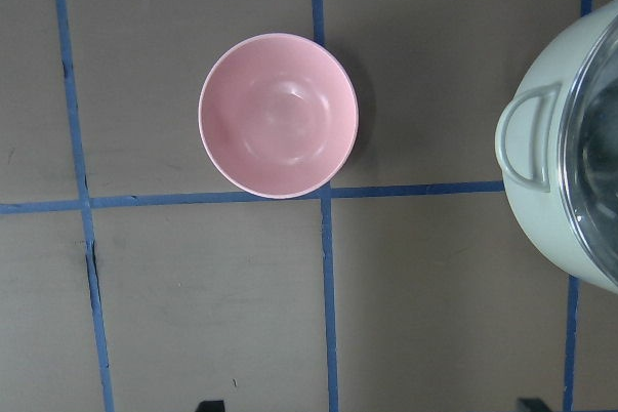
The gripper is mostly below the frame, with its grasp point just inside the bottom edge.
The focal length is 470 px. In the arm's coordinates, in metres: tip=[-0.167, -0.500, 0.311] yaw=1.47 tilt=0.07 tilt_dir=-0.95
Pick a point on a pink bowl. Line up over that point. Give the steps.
Pink bowl: pixel (279, 105)
Spot straight below the gripper: (359, 252)
Gap right in the image: about -0.074 m
Gap up in the image: about 0.140 m
Image right, in the arm's axes = (cos(yaw), sin(yaw)) = (cos(1.47), sin(1.47)) = (0.101, 0.995)
Image up, in the arm's axes = (-sin(yaw), cos(yaw)) = (-0.995, 0.101)
Move = gap right * image right + gap up * image up = -0.074 * (0.101, 0.995) + 0.140 * (-0.995, 0.101) = (-0.147, -0.059) m
Target = tip + move = (-0.167, -0.500) + (-0.147, -0.059) = (-0.314, -0.559) m
Length of the move = sqrt((-0.147)^2 + (-0.059)^2) = 0.158 m
Lined up before the move (within 0.02 m)? 0.158 >= 0.02, so no
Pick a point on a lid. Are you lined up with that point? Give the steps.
Lid: pixel (607, 146)
Spot straight below the gripper: (359, 252)
Gap right in the image: about 0.213 m
Gap up in the image: about 0.100 m
Image right, in the arm's axes = (cos(yaw), sin(yaw)) = (cos(1.47), sin(1.47)) = (0.101, 0.995)
Image up, in the arm's axes = (-sin(yaw), cos(yaw)) = (-0.995, 0.101)
Move = gap right * image right + gap up * image up = 0.213 * (0.101, 0.995) + 0.100 * (-0.995, 0.101) = (-0.078, 0.222) m
Target = tip + move = (-0.167, -0.500) + (-0.078, 0.222) = (-0.245, -0.278) m
Length of the move = sqrt((-0.078)^2 + 0.222^2) = 0.235 m
Lined up (within 0.02 m)? 0.235 >= 0.02, so no
